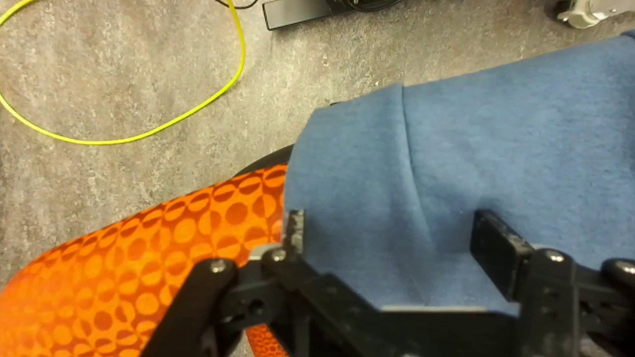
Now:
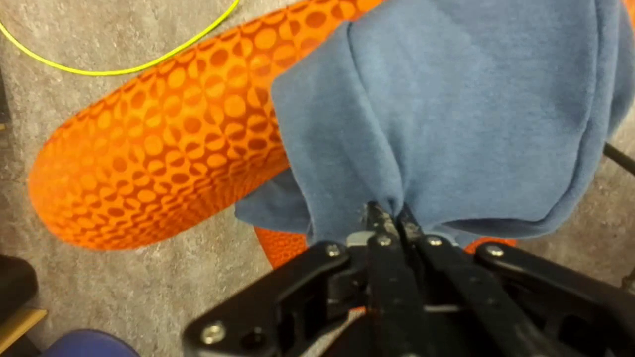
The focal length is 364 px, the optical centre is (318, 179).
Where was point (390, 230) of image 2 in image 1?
on the gripper
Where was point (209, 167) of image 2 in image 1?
hidden
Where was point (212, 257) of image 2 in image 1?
hidden
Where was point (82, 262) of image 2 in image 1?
hidden
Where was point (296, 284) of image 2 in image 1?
on the gripper
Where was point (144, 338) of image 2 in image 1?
out of view
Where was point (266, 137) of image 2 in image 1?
hidden
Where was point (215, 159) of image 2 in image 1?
hidden
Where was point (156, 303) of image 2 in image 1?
out of view
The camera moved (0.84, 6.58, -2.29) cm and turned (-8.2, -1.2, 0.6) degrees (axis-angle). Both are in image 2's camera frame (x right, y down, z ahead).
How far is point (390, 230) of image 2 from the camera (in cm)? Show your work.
Match in image 1: it moves with the camera, so can't triangulate
Estimated depth ≈ 13.6 cm
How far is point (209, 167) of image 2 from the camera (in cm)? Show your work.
Match in image 1: hidden, so can't triangulate
Estimated depth ≈ 24.4 cm
